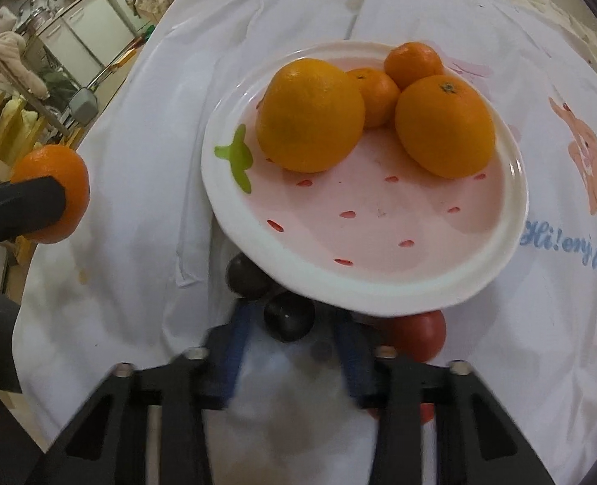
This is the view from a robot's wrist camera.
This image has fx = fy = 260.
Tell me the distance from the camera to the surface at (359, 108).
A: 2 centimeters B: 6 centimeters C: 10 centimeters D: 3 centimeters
C
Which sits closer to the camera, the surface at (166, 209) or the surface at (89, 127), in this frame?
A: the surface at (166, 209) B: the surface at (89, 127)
A
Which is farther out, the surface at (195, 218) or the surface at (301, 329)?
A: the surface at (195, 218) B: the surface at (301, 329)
A
